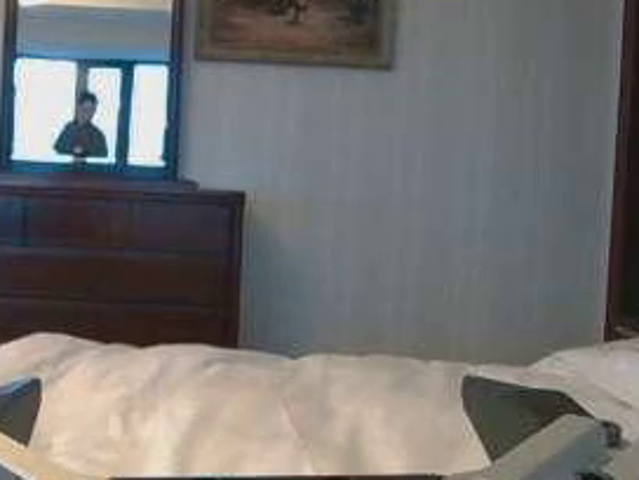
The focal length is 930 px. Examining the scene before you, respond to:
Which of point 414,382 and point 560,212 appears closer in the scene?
point 414,382

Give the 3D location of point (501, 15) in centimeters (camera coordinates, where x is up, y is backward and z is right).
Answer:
(91.9, -385.5, 73.6)

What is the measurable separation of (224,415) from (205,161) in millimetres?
2508

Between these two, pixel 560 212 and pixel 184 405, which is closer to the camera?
pixel 184 405

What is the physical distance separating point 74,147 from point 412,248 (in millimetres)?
1425

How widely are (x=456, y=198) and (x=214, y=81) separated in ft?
3.594

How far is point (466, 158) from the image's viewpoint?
3.872m

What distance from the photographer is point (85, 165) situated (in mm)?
3593

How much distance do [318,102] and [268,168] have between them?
33.2 cm

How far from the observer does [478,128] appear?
3.871 m

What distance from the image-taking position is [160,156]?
11.950 ft

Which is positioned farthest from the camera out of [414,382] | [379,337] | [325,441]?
[379,337]

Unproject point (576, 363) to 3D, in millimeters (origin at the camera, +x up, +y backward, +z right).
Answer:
(-228, -1818, 474)

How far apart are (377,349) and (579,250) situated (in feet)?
3.056

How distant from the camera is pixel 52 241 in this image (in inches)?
123.22

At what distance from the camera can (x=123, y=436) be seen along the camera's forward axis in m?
1.178

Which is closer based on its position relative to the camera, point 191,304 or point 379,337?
point 191,304

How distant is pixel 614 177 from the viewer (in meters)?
3.932

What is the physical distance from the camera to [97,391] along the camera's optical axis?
4.504 ft

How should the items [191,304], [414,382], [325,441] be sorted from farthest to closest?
[191,304], [414,382], [325,441]

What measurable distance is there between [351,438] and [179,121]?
2.571m

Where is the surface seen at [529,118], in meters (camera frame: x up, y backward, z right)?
(0.500, -3.907, 0.851)

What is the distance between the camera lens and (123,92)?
359.4 cm
